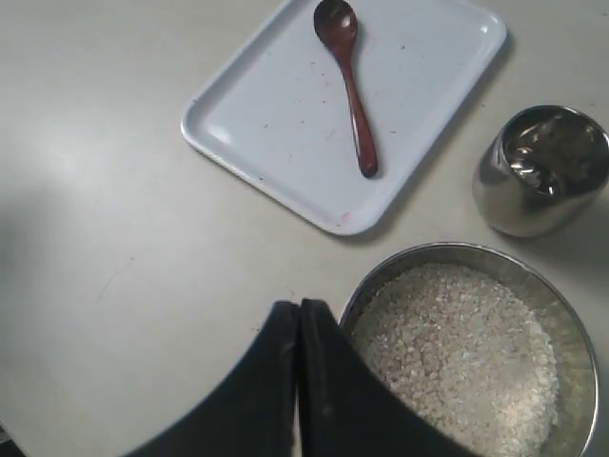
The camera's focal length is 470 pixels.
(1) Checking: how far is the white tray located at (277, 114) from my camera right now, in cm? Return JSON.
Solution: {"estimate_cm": 40.7}
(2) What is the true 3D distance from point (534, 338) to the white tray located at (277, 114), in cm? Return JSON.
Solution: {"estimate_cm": 25.8}
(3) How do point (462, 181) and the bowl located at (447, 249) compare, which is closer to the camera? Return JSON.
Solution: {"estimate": "bowl located at (447, 249)"}
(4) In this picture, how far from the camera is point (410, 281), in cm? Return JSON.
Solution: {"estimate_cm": 29.2}
